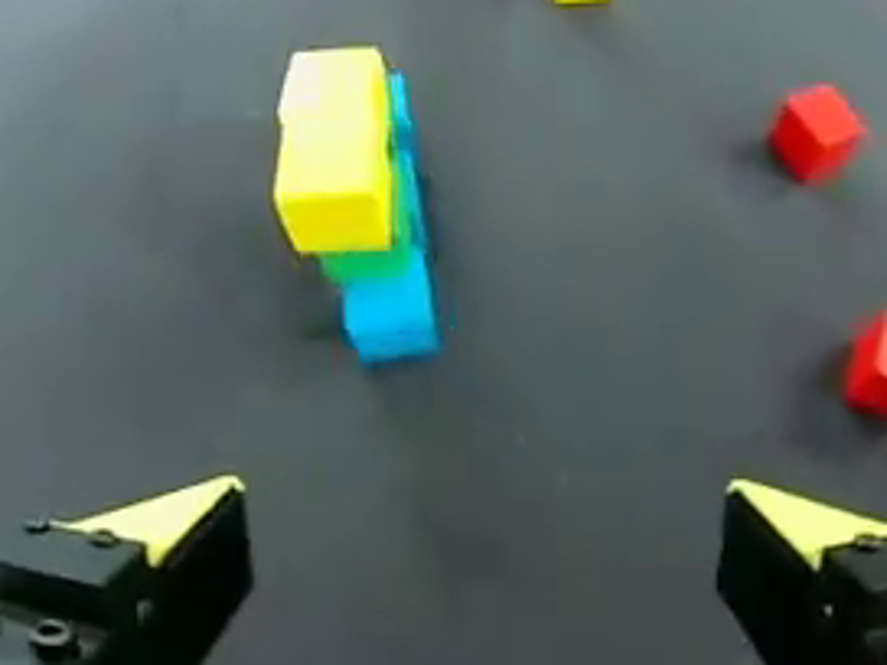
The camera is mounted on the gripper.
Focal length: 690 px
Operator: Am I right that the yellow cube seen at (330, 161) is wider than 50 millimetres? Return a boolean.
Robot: false
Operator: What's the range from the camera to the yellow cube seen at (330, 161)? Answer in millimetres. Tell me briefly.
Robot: Depth: 198 millimetres.
